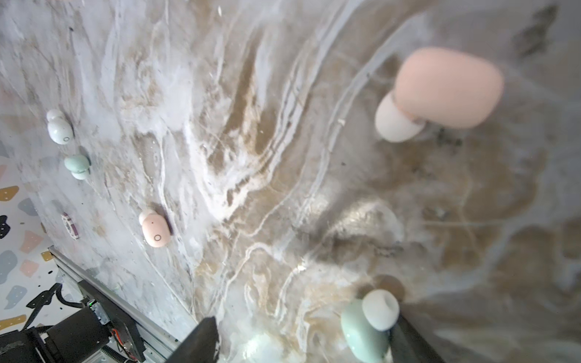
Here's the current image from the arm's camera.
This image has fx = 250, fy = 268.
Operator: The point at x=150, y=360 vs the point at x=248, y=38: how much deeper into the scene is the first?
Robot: 0.245 metres
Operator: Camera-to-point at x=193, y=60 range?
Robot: 0.114 metres
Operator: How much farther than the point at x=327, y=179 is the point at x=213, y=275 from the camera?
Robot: 0.076 metres
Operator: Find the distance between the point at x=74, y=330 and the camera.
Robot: 0.356 metres
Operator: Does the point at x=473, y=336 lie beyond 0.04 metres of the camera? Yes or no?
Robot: Yes
